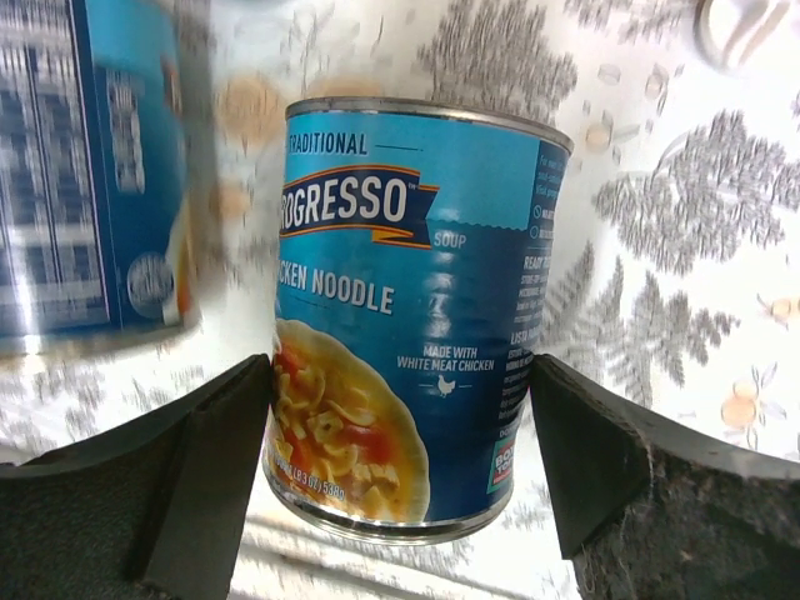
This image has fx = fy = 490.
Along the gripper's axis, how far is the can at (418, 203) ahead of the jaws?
0.006 metres
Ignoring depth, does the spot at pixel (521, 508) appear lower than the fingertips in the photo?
yes
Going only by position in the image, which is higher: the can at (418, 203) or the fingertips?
the can at (418, 203)
